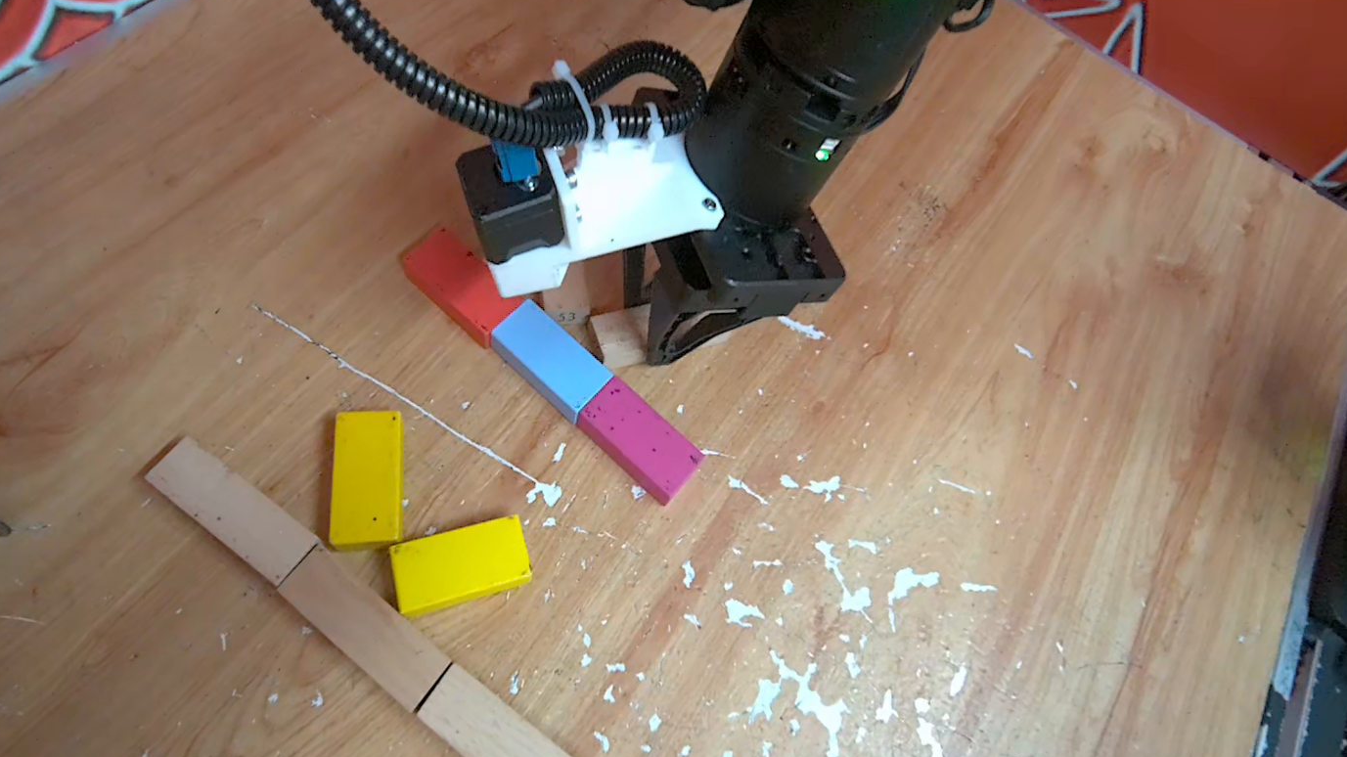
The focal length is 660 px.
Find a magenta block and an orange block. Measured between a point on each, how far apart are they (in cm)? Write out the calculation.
Magenta block: at (621, 421), depth ≈ 32.5 cm
Orange block: at (451, 274), depth ≈ 34.5 cm
Difference in the image plane ≈ 11.5 cm
Depth difference = 34.5 - 32.5 = 2.0 cm
Straight-line distance = √(difference in the image plane² + depth difference²) = √(11.5² + 2.0²) = 11.7 cm
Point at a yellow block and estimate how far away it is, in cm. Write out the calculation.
Position in the image: (451, 567)
Opposite edges: (394, 583), (526, 548)
Span in the image = √((526 - 394)² + (583 - 548)²) = 137 px
Physical span ≈ 5.8 cm
Distance from the camera = focal length × physical span / span in the image = 660 × 5.8 / 137 = 27.9 cm
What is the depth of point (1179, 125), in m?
0.504
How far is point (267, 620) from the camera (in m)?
0.282
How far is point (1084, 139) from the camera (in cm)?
47.9
